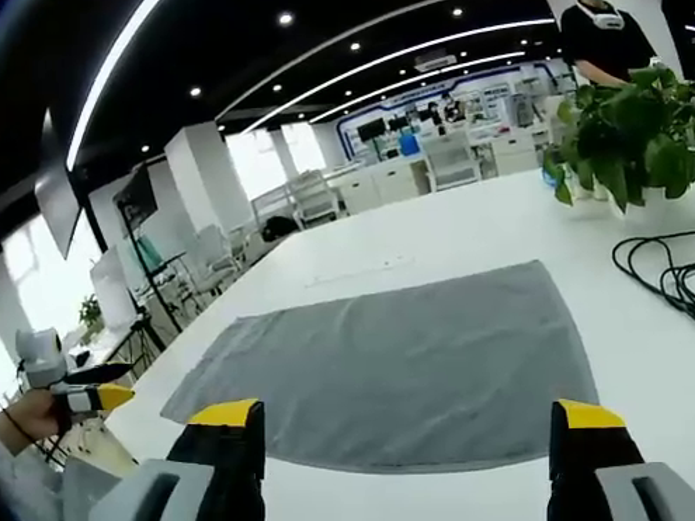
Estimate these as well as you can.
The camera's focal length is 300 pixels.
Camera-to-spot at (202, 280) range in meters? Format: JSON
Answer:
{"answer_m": 3.32}
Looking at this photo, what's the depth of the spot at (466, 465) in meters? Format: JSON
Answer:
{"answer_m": 0.20}
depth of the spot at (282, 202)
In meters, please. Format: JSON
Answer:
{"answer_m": 3.29}
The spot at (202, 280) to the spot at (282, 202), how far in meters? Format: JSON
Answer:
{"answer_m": 1.34}
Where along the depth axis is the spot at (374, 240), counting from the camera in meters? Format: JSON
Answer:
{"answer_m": 0.86}
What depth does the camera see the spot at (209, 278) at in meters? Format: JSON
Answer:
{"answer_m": 3.28}
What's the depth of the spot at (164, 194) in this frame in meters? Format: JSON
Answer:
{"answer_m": 4.57}
